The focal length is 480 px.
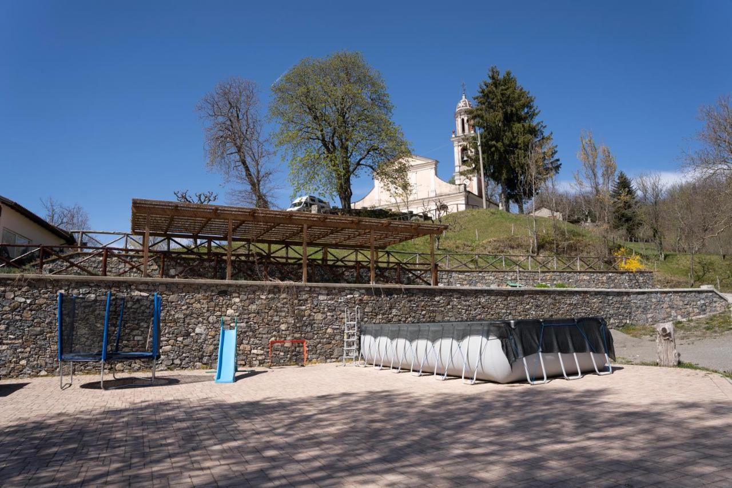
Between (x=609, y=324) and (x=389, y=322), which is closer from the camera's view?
(x=389, y=322)

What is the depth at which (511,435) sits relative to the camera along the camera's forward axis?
18.0 ft

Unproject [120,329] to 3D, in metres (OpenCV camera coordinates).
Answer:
(-6.11, 2.14, 12.06)

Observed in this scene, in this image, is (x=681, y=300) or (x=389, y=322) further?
(x=681, y=300)

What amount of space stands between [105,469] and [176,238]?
1471 centimetres

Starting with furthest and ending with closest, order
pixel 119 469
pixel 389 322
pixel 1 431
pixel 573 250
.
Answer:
pixel 573 250
pixel 389 322
pixel 1 431
pixel 119 469

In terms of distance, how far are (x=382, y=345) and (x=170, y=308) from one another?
590 centimetres

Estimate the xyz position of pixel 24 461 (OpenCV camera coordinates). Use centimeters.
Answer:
(-338, 216, 481)

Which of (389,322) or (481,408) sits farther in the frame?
(389,322)

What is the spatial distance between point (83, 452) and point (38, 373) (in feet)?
27.8

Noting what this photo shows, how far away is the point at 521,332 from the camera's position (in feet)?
32.0

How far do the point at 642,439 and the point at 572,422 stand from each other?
1047 millimetres

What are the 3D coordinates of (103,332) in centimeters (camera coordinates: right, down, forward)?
(-593, 201, 1097)

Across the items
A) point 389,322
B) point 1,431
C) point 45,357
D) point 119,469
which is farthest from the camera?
point 389,322

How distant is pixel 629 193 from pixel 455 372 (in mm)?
39804

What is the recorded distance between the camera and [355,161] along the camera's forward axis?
32.6 m

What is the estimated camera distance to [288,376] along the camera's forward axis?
12.1m

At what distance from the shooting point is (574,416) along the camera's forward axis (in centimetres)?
635

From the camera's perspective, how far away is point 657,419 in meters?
5.94

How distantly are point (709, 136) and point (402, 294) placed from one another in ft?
69.4

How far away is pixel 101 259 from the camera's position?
1806 centimetres

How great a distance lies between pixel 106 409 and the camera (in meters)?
7.70

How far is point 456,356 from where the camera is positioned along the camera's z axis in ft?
34.9
